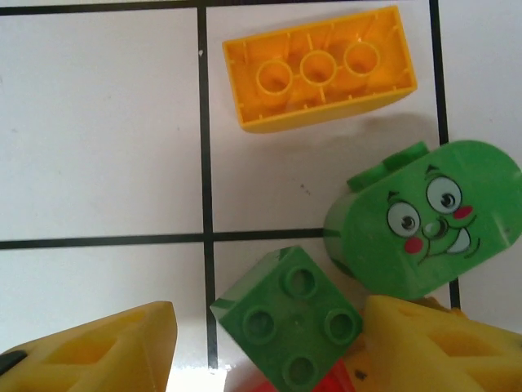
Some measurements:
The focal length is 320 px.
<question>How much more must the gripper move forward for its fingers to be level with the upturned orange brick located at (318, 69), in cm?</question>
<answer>5.9</answer>
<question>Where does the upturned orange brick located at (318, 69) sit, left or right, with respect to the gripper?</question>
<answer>right</answer>
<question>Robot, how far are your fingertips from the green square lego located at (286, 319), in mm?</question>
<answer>7</answer>
